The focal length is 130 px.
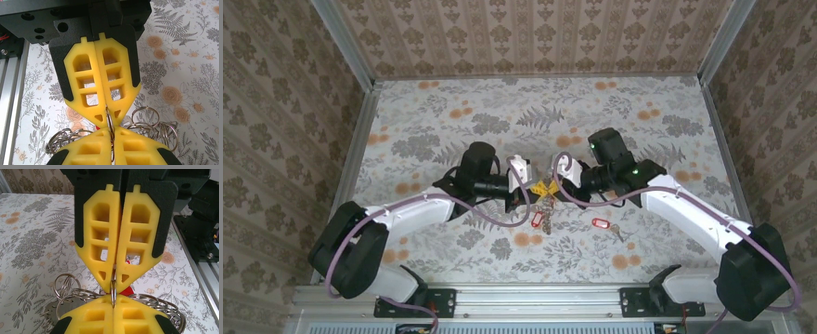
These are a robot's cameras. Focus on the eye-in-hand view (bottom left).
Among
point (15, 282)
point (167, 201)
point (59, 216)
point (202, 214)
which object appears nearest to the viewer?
point (167, 201)

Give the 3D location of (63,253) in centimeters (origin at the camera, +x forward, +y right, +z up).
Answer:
(33.8, -11.9, -0.5)

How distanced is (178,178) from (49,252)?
1.078 ft

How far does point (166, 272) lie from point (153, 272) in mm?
29

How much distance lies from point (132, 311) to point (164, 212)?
55mm

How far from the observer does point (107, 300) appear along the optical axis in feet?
0.264

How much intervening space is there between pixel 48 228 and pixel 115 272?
1.293 ft

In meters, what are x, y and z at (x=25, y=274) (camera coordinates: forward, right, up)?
(0.294, -0.190, -0.052)

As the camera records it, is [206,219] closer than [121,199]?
No

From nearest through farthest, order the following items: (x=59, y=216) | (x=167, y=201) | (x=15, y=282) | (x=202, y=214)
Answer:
(x=167, y=201) < (x=15, y=282) < (x=202, y=214) < (x=59, y=216)

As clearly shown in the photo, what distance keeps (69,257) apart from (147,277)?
19.0 cm

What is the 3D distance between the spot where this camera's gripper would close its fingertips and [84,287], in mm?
192

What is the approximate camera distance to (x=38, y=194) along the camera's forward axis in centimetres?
58.9

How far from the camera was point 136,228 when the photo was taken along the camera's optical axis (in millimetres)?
73

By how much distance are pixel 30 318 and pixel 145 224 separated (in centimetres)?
25.9

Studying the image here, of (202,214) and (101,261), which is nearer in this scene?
(101,261)

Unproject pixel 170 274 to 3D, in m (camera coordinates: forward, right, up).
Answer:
(0.295, 0.134, -0.051)

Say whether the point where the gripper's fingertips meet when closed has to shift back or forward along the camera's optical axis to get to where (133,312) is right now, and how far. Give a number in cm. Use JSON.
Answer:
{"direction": "back", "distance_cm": 2.2}

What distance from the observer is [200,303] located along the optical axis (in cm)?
24.9

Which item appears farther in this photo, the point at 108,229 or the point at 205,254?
the point at 205,254

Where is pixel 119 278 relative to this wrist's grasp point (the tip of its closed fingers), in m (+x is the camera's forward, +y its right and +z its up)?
(-0.012, 0.004, 0.018)

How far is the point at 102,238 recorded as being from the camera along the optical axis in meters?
0.089

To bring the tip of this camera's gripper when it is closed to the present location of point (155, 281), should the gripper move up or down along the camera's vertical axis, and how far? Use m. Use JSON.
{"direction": "down", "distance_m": 0.029}

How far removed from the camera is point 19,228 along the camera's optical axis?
0.414 metres

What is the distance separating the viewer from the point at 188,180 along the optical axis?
8.8cm

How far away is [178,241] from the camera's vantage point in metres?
0.372

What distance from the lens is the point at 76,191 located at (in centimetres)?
7.4
